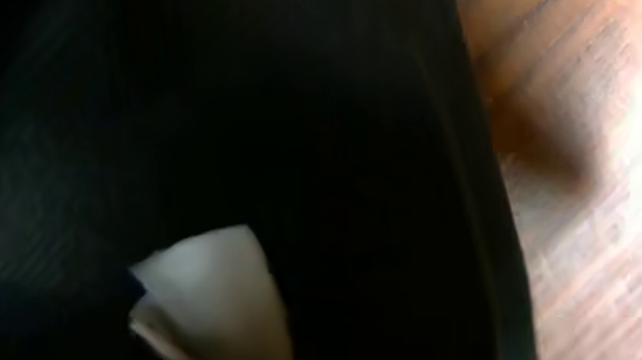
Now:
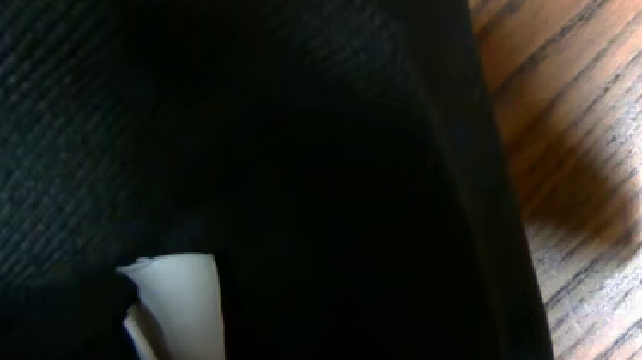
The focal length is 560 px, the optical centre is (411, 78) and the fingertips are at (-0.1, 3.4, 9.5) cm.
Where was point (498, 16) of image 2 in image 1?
out of view
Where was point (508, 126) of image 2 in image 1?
[488, 95]
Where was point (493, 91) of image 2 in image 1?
[474, 63]
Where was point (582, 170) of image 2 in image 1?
[555, 136]
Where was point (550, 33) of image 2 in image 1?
[526, 6]
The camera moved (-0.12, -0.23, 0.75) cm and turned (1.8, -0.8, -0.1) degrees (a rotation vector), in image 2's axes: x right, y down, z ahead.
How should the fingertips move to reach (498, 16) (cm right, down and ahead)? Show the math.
Same point in image 1: out of view, so can't triangulate
Depth by eye ≈ 9.8 cm
Right of the camera = (x - centre x) · depth / focal length = (498 - 411) · 9.8 / 560 = 1.5 cm
Down from the camera = (y - centre y) · depth / focal length = (16 - 78) · 9.8 / 560 = -1.1 cm
Offset = (right, down, depth) - fingertips = (1.5, -1.1, 9.8) - (-0.1, 3.4, 9.5) = (1.6, -4.5, 0.3) cm
Would the fingertips close on that exact spot? no
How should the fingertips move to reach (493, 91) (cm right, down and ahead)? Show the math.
Same point in image 1: (474, 63)
Lens distortion: small
With the camera's turn undone = (474, 63) rotated by (-1.8, 0.8, 0.1) degrees = (482, 81)
Disparity in x = 482 - 493 = -11 px
Pixels from centre = 482 - 411 = 71 px
Depth = (focal length · move right - pixels from centre · move ahead) / disparity = (560 · (-0.12) - 71 · 0.75) / (-11) = (-67.2 - 53.25) / (-11) = -120.45 / (-11) = 11.0 cm
Right of the camera = (x - centre x) · depth / focal length = (493 - 411) · 11.0 / 560 = 1.6 cm
Down from the camera = (y - centre y) · depth / focal length = (91 - 78) · 11.0 / 560 = 0.3 cm
Offset = (right, down, depth) - fingertips = (1.6, 0.3, 11.0) - (-0.1, 3.4, 9.5) = (1.7, -3.1, 1.5) cm
Would the fingertips close on that exact spot? no
